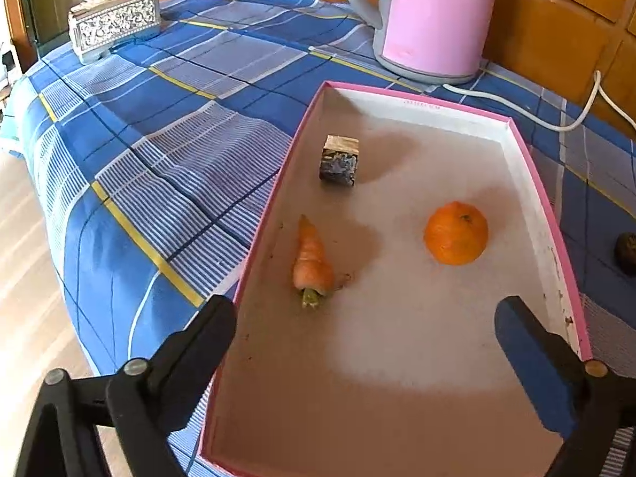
Prompt: From this camera angle, which side of the dark foil-topped cube @ x=339, y=164 should you avoid searching to find the orange @ x=457, y=229: left or right?
Response: left

Prompt: Which side of the image is free of the tissue box @ x=116, y=16, left or right?
Response: right

Prompt: Splitting the photo down the middle, which half would be wrong to throw away if the orange @ x=457, y=229 is needed, right or left?
Response: right

